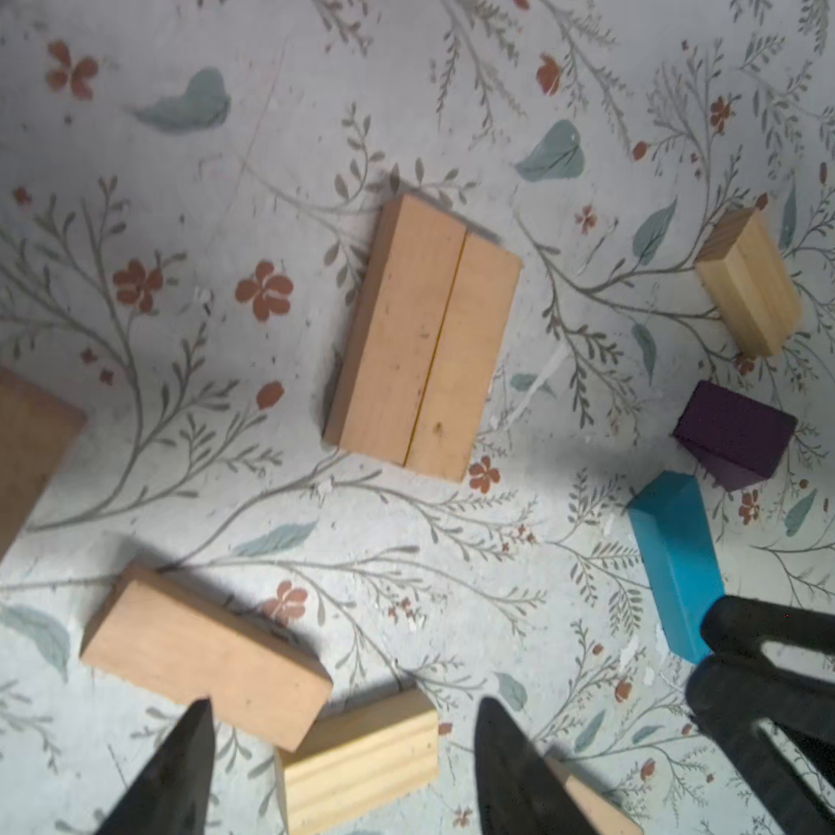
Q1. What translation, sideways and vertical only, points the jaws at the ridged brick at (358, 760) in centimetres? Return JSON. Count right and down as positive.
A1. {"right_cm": 0.7, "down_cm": 8.4}

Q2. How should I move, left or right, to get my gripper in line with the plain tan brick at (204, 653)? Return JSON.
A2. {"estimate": "left"}

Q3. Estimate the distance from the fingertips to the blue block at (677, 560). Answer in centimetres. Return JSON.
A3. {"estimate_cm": 20.3}

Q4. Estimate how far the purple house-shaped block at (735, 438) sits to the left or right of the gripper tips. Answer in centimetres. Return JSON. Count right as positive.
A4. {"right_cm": 18.1}

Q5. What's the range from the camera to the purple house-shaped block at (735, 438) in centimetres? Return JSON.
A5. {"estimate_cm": 22.7}

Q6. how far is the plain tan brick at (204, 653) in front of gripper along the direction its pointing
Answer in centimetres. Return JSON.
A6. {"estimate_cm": 4.6}

